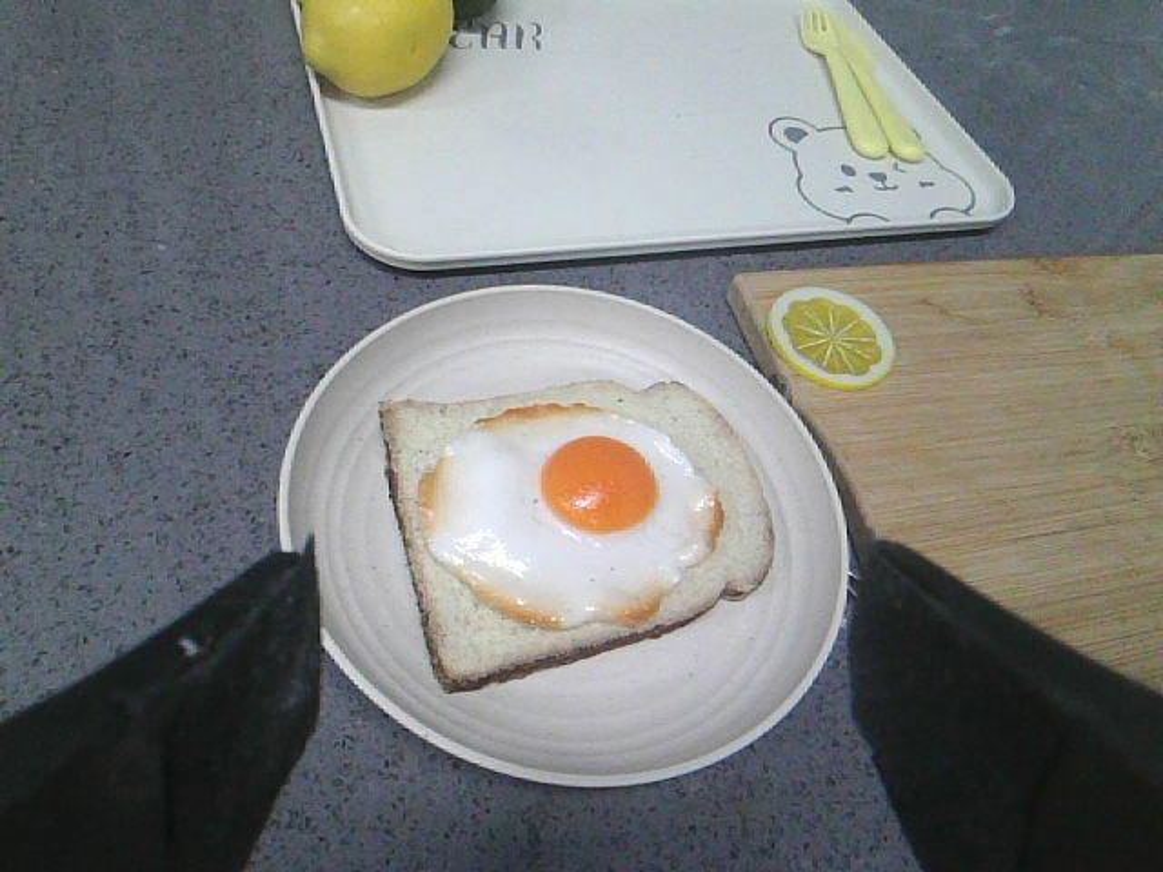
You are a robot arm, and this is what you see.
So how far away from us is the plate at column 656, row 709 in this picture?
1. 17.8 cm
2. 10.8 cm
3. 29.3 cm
3

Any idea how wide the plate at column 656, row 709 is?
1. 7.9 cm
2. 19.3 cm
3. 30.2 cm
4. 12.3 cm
2

